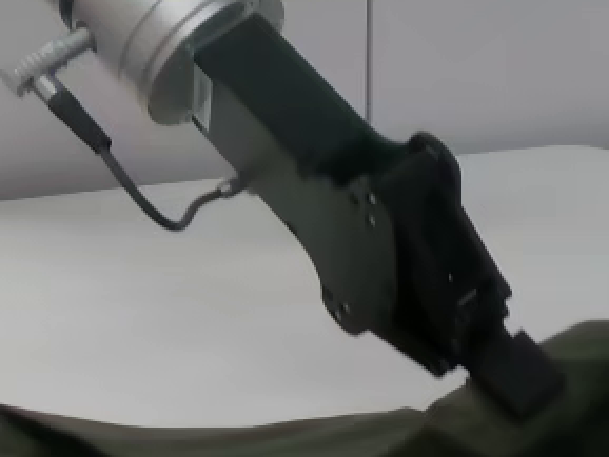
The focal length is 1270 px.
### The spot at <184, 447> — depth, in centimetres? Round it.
About 49cm.

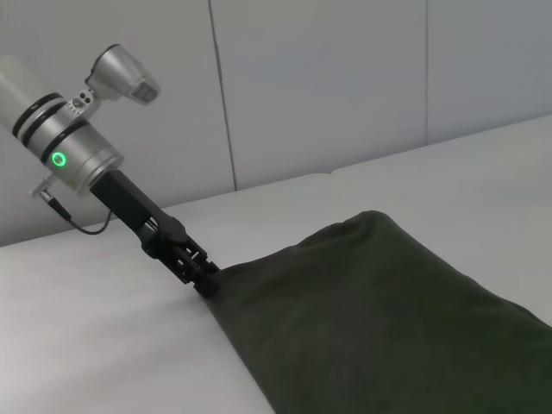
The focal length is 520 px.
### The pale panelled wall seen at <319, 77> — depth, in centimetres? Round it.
About 86cm.

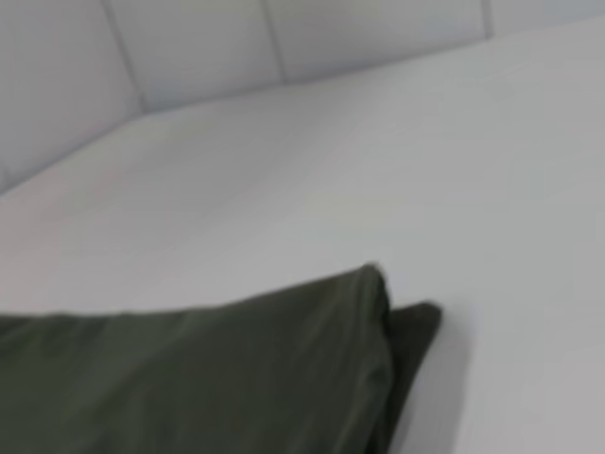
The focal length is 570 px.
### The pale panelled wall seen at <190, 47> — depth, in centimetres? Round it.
About 120cm.

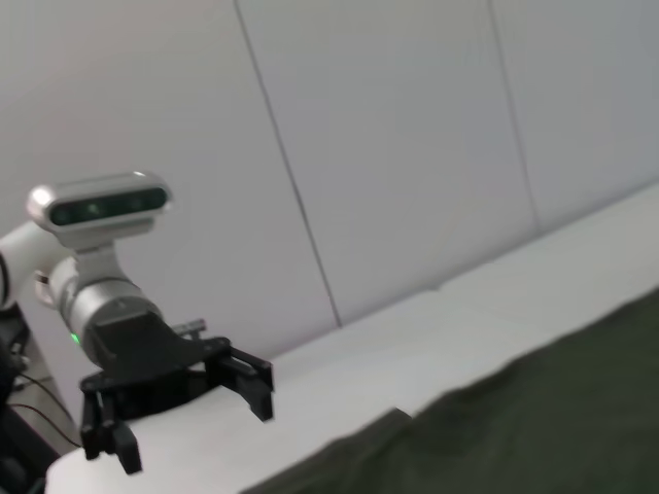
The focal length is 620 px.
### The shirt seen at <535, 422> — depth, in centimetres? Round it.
About 57cm.

